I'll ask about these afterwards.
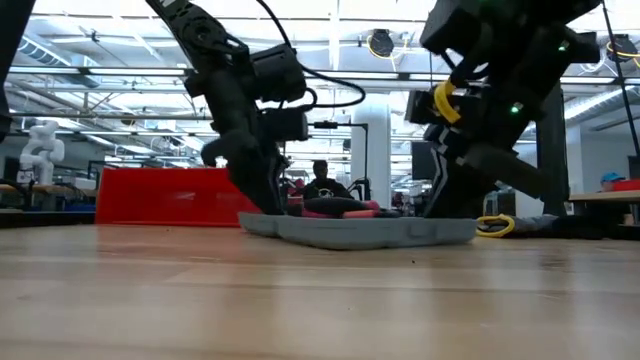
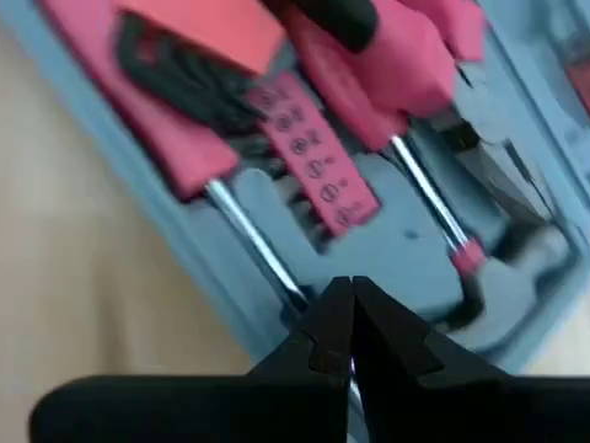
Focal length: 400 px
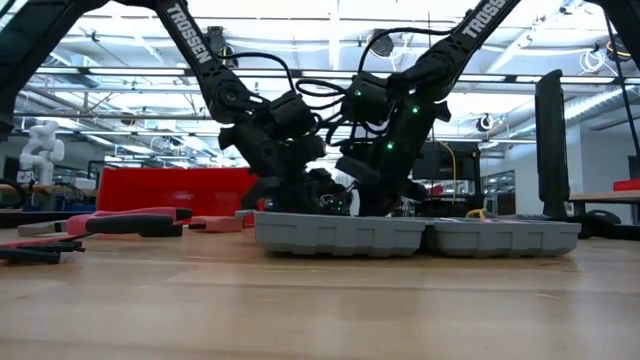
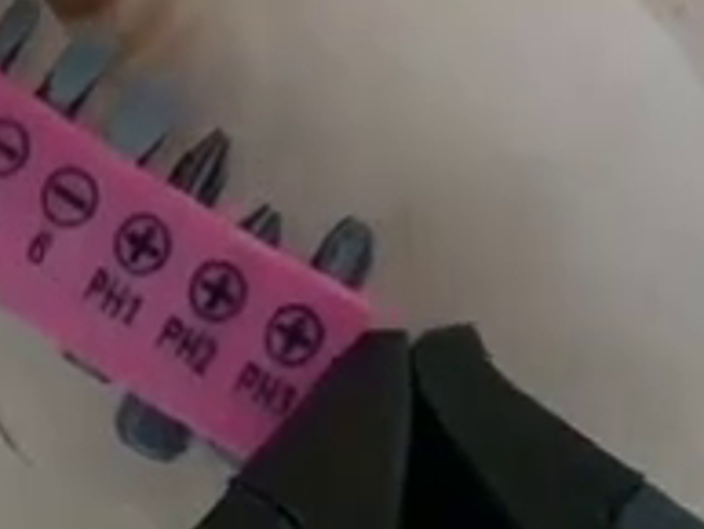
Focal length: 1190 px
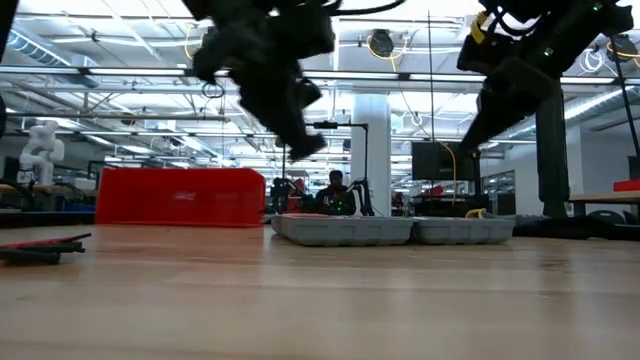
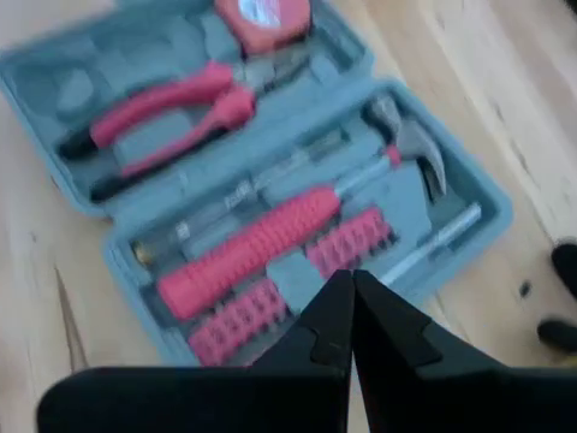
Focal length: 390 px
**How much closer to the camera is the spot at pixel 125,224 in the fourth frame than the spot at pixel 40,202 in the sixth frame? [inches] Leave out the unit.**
5.2

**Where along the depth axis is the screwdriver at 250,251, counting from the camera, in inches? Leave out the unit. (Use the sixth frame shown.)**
7.9

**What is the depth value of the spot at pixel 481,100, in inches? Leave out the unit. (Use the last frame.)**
11.0

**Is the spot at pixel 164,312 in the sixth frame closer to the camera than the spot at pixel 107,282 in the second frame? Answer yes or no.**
No.

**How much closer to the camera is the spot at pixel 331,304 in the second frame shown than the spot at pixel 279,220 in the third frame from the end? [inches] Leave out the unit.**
1.0

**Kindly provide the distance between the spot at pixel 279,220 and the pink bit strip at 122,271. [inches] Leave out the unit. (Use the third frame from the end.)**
0.8

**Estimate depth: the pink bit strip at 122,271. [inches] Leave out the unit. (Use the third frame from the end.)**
3.7

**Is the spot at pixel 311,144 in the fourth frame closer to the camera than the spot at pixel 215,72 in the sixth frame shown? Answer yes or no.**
Yes.

